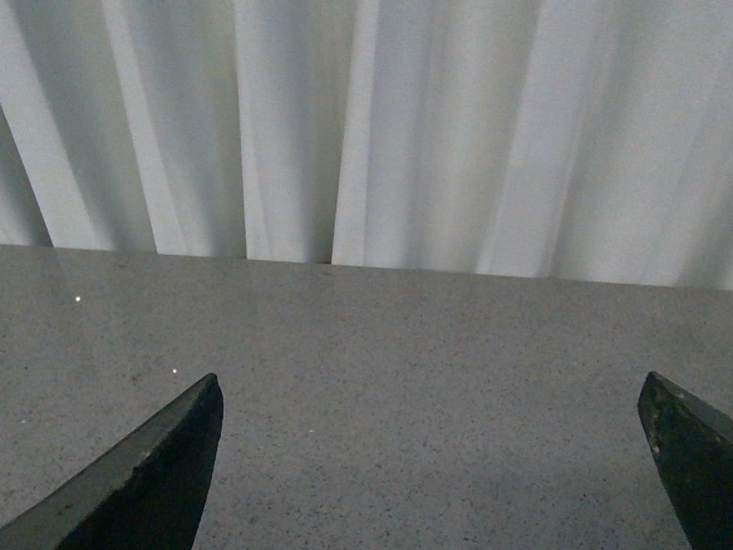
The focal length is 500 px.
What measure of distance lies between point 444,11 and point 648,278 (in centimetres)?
44.2

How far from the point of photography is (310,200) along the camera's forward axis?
26.73 inches

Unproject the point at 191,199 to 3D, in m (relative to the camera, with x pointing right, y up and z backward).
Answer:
(-0.235, 0.102, -0.681)

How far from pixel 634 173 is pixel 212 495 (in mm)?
576

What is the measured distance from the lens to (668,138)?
0.57 metres

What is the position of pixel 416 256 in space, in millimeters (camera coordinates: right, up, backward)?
(71, 26, -714)

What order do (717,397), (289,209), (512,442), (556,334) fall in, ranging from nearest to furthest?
1. (512,442)
2. (717,397)
3. (556,334)
4. (289,209)

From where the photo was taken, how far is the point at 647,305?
631mm

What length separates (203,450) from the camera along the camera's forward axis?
0.294ft

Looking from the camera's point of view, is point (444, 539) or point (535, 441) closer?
point (444, 539)

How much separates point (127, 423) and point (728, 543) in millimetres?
476

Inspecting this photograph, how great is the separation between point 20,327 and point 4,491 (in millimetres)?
247

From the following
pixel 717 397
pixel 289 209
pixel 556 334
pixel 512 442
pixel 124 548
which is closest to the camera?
pixel 124 548

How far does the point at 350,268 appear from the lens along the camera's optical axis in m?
0.71

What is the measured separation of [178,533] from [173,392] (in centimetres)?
44.3

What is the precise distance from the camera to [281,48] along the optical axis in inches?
22.14

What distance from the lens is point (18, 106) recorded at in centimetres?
62.9

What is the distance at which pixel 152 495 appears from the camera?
7.4cm

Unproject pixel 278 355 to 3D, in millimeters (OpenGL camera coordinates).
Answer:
(-95, -87, -538)

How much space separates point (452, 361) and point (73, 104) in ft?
1.85

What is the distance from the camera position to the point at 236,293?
650 mm

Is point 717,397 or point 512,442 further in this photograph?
point 717,397
